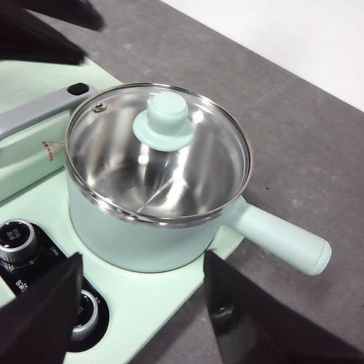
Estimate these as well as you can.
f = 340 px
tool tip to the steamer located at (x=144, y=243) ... 14.3 cm
